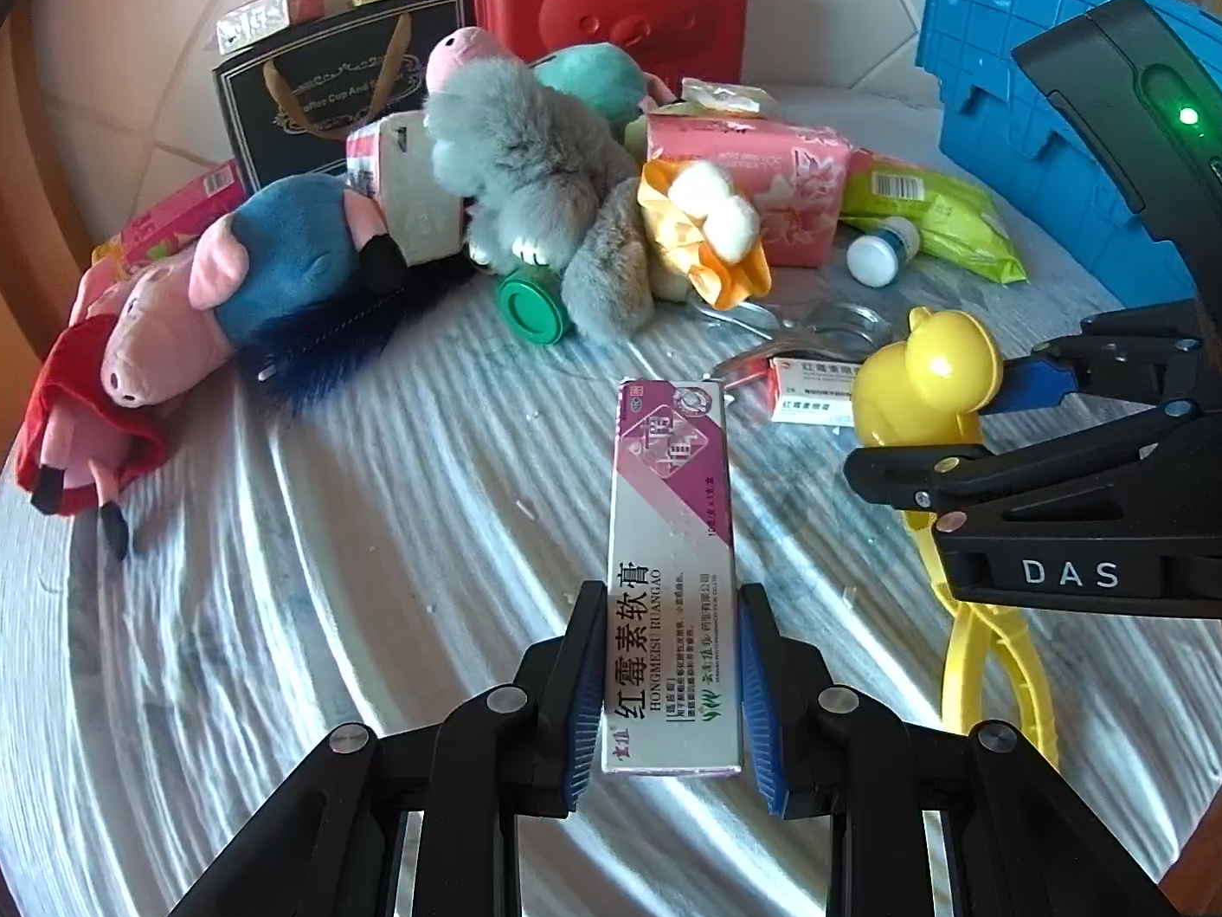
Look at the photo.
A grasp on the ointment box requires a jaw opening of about 2.9 centimetres.
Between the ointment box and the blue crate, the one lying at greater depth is the blue crate.
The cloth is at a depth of 17.3 centimetres.
